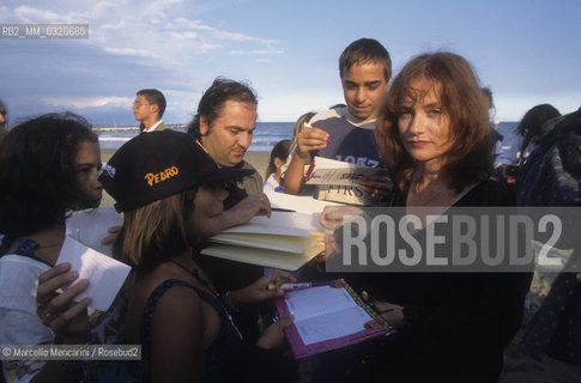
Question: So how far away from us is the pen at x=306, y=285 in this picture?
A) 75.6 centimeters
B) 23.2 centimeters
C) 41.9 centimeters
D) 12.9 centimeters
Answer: A

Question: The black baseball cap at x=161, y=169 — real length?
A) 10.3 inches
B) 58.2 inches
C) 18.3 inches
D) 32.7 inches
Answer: A

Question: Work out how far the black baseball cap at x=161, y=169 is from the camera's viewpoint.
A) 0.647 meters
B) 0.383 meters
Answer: A

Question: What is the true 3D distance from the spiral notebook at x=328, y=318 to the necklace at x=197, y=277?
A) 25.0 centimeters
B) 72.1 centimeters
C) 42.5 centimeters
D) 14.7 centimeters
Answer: A

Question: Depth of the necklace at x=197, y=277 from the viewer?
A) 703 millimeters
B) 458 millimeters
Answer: A

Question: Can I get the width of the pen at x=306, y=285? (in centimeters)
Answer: 0.9 centimeters

